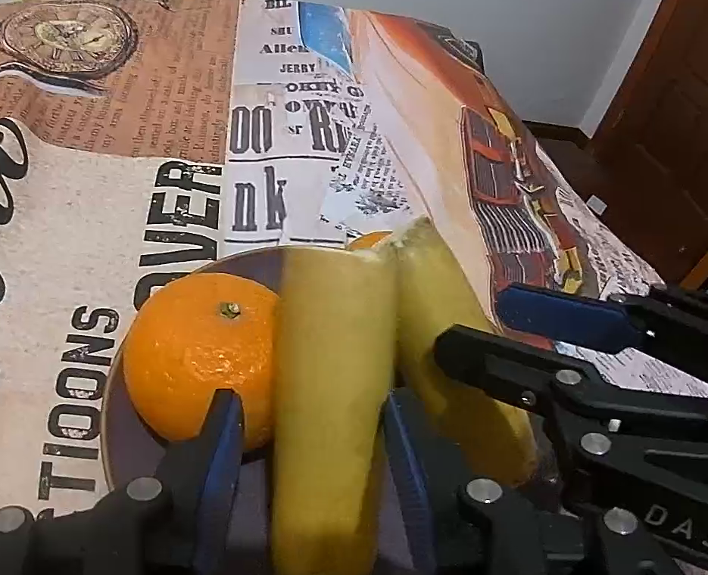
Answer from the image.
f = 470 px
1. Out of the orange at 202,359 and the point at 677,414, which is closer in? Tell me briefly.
The point at 677,414 is the nearer one.
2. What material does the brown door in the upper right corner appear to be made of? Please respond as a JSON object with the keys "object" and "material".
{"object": "door", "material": "wood"}
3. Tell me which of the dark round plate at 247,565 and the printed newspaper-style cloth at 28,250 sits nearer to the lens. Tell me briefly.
The dark round plate is nearer the lens.
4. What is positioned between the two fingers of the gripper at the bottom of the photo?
A long yellow object resembling a banana
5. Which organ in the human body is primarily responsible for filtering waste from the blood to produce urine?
The kidney
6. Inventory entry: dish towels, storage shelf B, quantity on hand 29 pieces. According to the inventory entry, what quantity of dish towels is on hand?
29 pieces
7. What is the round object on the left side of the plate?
An orange
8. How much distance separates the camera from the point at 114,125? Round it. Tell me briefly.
Somewhere near 0.28 metres.
